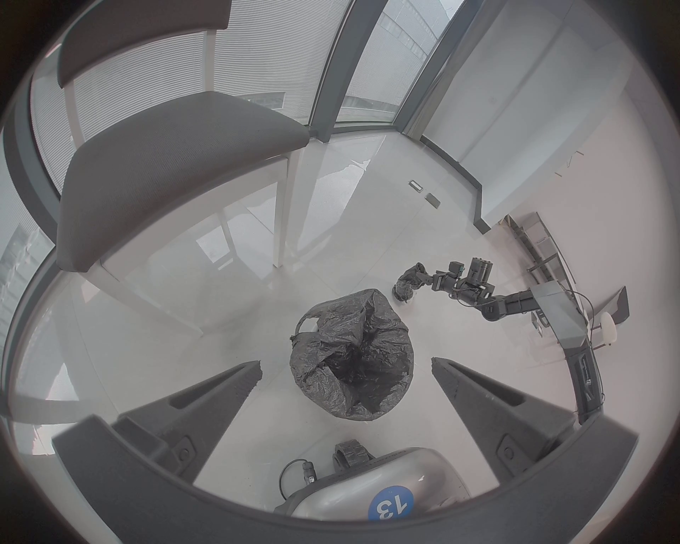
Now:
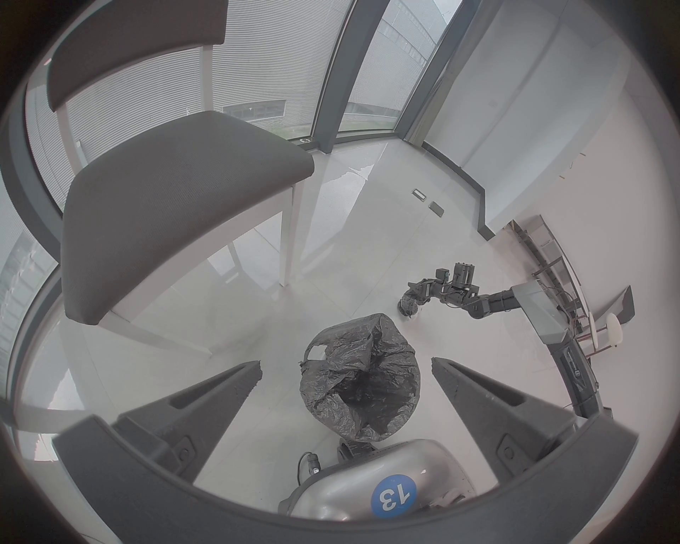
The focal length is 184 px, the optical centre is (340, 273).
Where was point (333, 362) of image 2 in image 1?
[325, 334]
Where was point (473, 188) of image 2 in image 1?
[470, 183]
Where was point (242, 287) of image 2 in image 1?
[236, 268]
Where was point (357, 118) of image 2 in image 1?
[356, 111]
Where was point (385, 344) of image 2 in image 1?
[378, 319]
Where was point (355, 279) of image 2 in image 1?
[349, 263]
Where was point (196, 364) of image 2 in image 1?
[187, 343]
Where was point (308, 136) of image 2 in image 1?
[306, 125]
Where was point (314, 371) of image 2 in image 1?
[305, 343]
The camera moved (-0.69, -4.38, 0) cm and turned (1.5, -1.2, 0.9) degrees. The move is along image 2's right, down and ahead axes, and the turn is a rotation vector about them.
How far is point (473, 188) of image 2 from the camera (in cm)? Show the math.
Match in image 1: (470, 183)
Lens distortion: too large to triangulate
Estimated depth ≈ 204.4 cm
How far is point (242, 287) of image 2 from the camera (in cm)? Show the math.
Match in image 1: (236, 268)
Lens distortion: too large to triangulate
Estimated depth ≈ 56.3 cm
